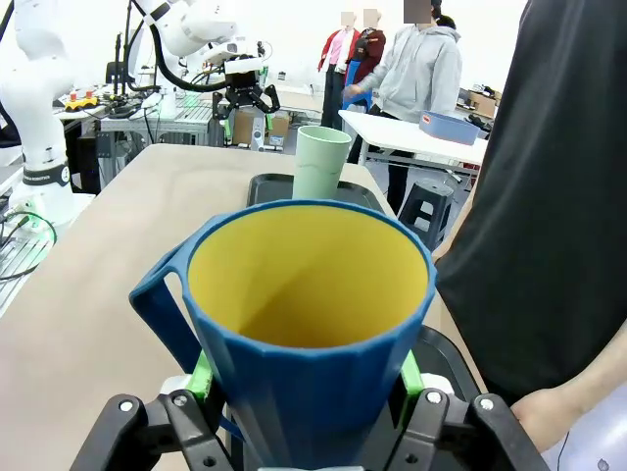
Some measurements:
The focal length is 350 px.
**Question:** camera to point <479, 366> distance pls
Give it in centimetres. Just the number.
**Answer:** 42

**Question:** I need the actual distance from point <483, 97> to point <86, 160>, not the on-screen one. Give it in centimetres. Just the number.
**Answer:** 393

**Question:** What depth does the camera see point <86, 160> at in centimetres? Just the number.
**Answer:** 185

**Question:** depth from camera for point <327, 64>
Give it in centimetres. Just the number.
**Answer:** 399

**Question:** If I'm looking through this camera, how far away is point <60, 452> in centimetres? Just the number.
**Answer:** 21

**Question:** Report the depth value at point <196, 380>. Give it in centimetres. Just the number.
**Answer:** 10

